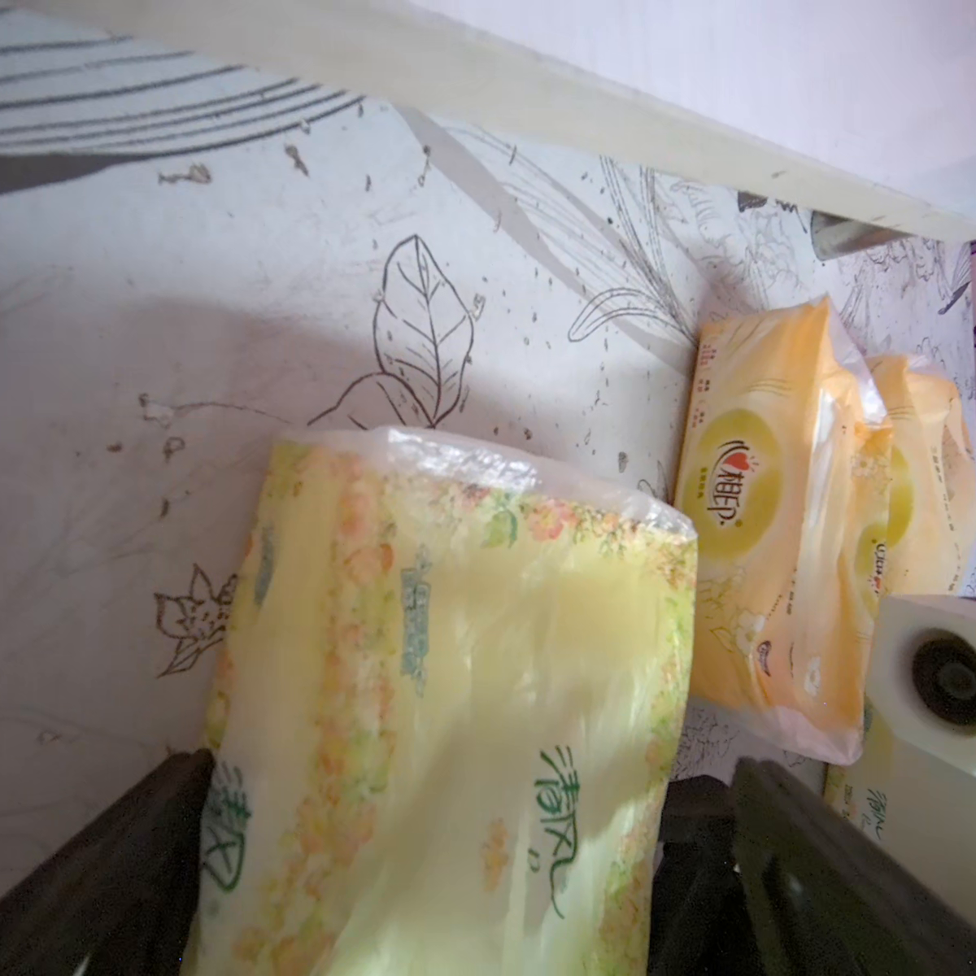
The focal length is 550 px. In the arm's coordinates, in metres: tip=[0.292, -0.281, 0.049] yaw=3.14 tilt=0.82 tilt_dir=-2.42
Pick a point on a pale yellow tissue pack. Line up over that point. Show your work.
Pale yellow tissue pack: pixel (455, 632)
Spot straight below the gripper: (478, 788)
Error right in the image ~ -0.008 m
Error up in the image ~ 0.027 m
Image right, in the arm's axes = (cos(yaw), sin(yaw)) = (cos(3.14), sin(3.14)) = (-1.000, 0.002)
Image up, in the arm's axes = (-sin(yaw), cos(yaw)) = (-0.002, -1.000)
Move = error right * image right + error up * image up = -0.008 * (-1.000, 0.002) + 0.027 * (-0.002, -1.000) = (0.008, -0.027) m
New position = tip + move = (0.292, -0.281) + (0.008, -0.027) = (0.300, -0.308) m
Distance to move = sqrt(0.008**2 + (-0.027)**2) = 0.028 m
Lined up already (within 0.02 m)? 0.028 >= 0.02, so no
